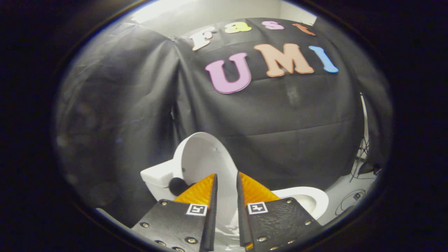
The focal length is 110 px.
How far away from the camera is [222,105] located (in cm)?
74.6

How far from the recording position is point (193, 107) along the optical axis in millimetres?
771

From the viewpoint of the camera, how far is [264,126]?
2.177ft

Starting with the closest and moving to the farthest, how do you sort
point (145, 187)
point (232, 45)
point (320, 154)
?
point (145, 187) → point (320, 154) → point (232, 45)

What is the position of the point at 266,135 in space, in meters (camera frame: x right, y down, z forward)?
(0.242, 0.032, 0.662)

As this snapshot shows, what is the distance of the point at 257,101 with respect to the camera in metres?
0.67

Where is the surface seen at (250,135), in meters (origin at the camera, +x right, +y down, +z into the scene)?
(0.150, 0.033, 0.697)

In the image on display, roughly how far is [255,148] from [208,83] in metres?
0.61

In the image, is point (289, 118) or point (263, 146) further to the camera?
point (263, 146)

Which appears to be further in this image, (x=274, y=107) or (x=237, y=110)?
(x=237, y=110)

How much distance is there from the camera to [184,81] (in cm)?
75.3

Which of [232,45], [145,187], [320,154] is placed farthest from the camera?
[232,45]

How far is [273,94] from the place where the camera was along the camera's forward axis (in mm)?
629

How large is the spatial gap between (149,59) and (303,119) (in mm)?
1180

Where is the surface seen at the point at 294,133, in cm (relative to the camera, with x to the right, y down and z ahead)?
(40.2, 2.5, 60.3)

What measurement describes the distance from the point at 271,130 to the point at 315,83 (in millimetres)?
486

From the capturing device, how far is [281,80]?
601mm

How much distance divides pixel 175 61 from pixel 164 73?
21.2cm

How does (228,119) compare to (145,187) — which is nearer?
(145,187)

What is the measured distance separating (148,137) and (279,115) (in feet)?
2.44

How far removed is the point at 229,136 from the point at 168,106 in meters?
0.46

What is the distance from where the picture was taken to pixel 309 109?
1.833 ft

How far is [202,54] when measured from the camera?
74.5cm
